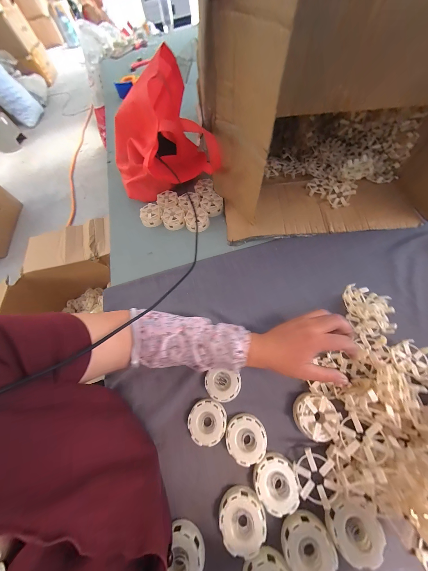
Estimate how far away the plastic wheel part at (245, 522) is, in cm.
28.4
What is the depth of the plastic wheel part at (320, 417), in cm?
32.0
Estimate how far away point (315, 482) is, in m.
0.278
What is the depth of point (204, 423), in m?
0.328
